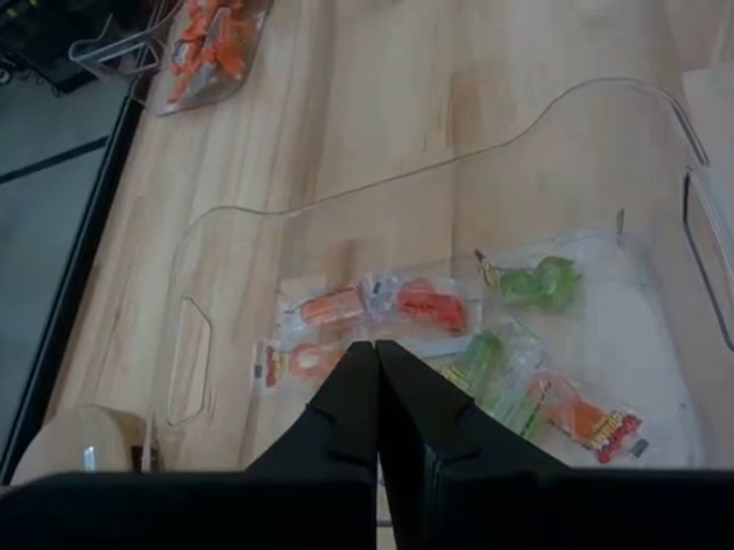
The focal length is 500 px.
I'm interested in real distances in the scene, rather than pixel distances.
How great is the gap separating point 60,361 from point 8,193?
271.7 centimetres

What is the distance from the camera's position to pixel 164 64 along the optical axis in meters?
0.61

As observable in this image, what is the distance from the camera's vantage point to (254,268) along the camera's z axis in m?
0.40

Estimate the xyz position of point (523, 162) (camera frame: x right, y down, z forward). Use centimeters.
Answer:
(10.2, -7.4, 33.6)

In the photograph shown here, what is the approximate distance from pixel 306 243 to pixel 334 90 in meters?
0.15

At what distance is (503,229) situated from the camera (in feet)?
1.06

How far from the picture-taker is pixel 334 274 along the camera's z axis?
0.36 meters

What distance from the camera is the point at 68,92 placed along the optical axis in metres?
2.73

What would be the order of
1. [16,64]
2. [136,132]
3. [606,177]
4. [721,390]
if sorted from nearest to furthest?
1. [721,390]
2. [606,177]
3. [136,132]
4. [16,64]

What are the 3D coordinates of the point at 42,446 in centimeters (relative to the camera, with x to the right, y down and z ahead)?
(-26.3, 13.9, 37.4)

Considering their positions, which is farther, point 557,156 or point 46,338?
point 46,338

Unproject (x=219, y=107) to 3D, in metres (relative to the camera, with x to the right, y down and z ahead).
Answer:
(-0.158, -0.179, 0.516)

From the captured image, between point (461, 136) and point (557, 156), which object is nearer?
point (557, 156)

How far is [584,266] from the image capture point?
0.29 m

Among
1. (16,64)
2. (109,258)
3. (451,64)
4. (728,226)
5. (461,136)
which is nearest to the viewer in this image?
(728,226)

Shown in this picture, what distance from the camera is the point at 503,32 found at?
0.39 meters

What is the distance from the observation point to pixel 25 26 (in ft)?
7.78

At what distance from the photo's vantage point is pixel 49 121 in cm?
267.0

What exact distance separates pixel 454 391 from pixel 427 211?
0.28 m

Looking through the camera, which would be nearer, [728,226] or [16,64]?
[728,226]

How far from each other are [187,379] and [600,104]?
354 millimetres

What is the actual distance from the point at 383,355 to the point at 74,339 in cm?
47.4

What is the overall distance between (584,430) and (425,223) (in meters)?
0.16
